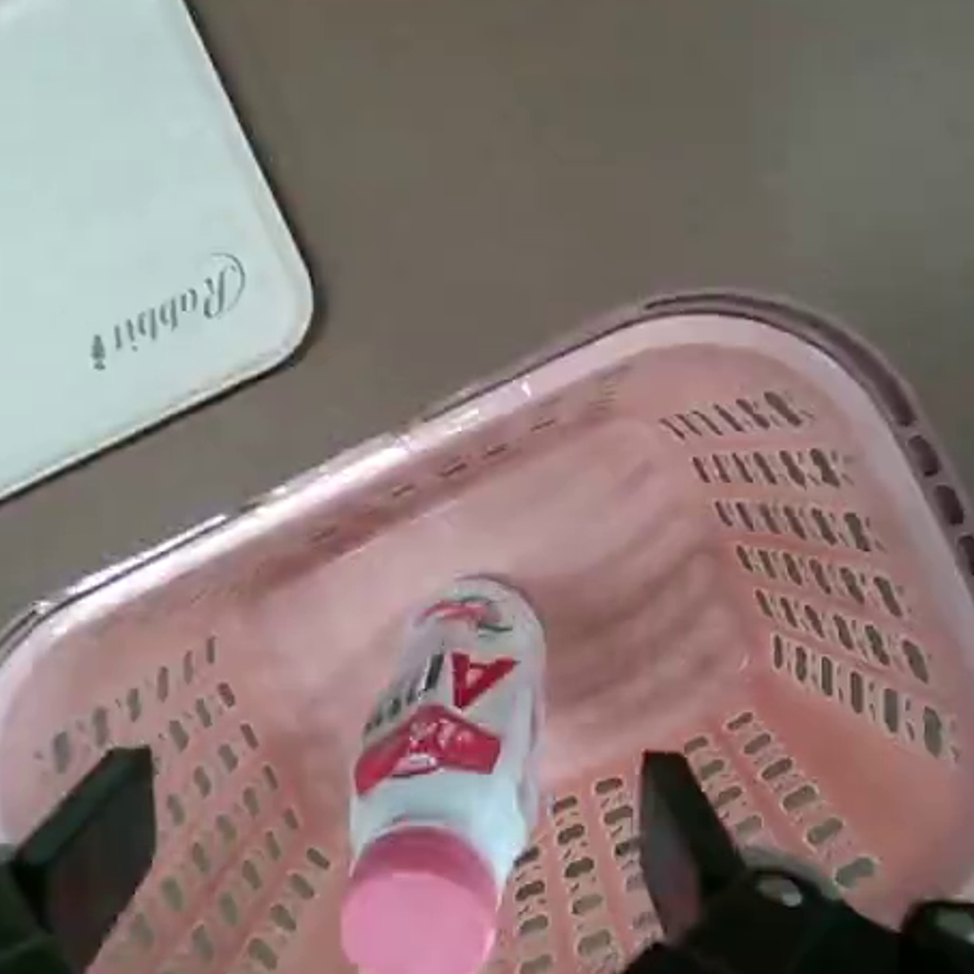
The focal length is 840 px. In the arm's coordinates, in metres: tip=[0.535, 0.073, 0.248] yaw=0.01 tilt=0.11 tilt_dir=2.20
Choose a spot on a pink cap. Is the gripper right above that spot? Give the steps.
Pink cap: pixel (417, 921)
Where the gripper would land: (461, 607)
Gap right in the image: about 0.002 m
Gap up in the image: about -0.034 m
Image right, in the arm's axes = (cos(yaw), sin(yaw)) = (cos(0.01), sin(0.01)) = (1.000, 0.010)
Image up, in the arm's axes = (-sin(yaw), cos(yaw)) = (-0.010, 1.000)
Move = gap right * image right + gap up * image up = 0.002 * (1.000, 0.010) + (-0.034) * (-0.010, 1.000) = (0.002, -0.034) m
Goal = tip + move = (0.535, 0.073) + (0.002, -0.034) = (0.537, 0.039) m
Distance to move = sqrt(0.002^2 + (-0.034)^2) = 0.034 m
Lined up (within 0.02 m)? 0.034 >= 0.02, so no
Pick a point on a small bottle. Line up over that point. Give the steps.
Small bottle: pixel (447, 771)
Where the gripper would land: (461, 607)
Gap right in the image: about 0.005 m
Gap up in the image: about -0.017 m
Image right, in the arm's axes = (cos(yaw), sin(yaw)) = (cos(0.01), sin(0.01)) = (1.000, 0.010)
Image up, in the arm's axes = (-sin(yaw), cos(yaw)) = (-0.010, 1.000)
Move = gap right * image right + gap up * image up = 0.005 * (1.000, 0.010) + (-0.017) * (-0.010, 1.000) = (0.005, -0.017) m
Goal = tip + move = (0.535, 0.073) + (0.005, -0.017) = (0.540, 0.056) m
Distance to move = sqrt(0.005^2 + (-0.017)^2) = 0.018 m
Lined up before moving (within 0.02 m)? 0.018 < 0.02, so yes
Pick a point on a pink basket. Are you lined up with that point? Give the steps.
Pink basket: pixel (713, 488)
Where the gripper would land: (461, 607)
Gap right in the image: about 0.106 m
Gap up in the image: about 0.045 m
Image right, in the arm's axes = (cos(yaw), sin(yaw)) = (cos(0.01), sin(0.01)) = (1.000, 0.010)
Image up, in the arm's axes = (-sin(yaw), cos(yaw)) = (-0.010, 1.000)
Move = gap right * image right + gap up * image up = 0.106 * (1.000, 0.010) + 0.045 * (-0.010, 1.000) = (0.106, 0.046) m
Goal = tip + move = (0.535, 0.073) + (0.106, 0.046) = (0.641, 0.119) m
Distance to move = sqrt(0.106^2 + 0.046^2) = 0.116 m
Lined up (within 0.02 m)? 0.116 >= 0.02, so no
